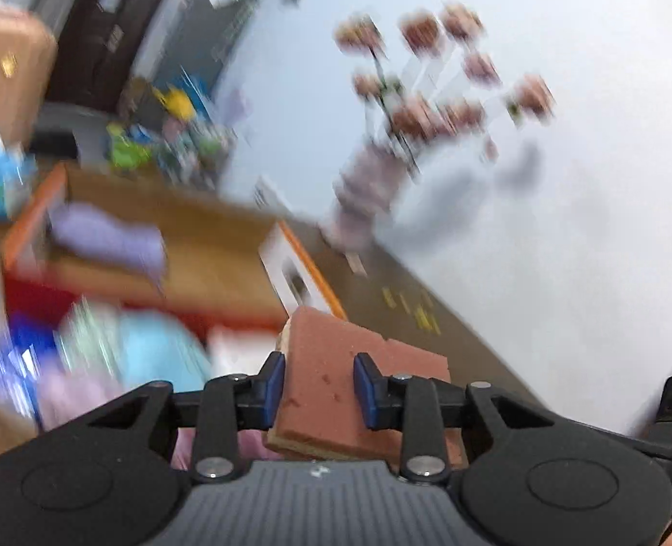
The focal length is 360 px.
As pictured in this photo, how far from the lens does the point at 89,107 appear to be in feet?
11.142

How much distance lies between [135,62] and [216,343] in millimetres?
4727

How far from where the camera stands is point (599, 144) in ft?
1.818

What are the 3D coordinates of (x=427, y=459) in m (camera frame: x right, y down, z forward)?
(0.018, 0.037, 0.063)

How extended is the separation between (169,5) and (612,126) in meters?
4.741

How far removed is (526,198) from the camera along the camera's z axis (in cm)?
69.1

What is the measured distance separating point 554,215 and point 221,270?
2.078 ft

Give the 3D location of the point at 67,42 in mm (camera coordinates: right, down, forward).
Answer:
(-3177, -2776, 2736)

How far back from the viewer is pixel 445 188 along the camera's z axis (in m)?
0.863

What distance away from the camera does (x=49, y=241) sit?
302 mm

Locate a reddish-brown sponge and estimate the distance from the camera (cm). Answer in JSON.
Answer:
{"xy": [323, 376], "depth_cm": 14.1}

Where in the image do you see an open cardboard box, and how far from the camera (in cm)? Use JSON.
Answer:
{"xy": [206, 245], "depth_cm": 49.7}

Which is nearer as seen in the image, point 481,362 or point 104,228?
point 104,228

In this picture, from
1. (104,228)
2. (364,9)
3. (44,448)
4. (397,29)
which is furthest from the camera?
(364,9)

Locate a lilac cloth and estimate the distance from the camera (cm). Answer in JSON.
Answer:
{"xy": [105, 236], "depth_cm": 34.5}

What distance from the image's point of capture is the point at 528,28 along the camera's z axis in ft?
2.198

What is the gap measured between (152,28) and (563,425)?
16.231 feet

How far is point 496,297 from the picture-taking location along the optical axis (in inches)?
28.61

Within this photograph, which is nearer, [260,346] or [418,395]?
[418,395]

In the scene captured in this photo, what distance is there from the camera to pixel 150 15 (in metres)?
3.133
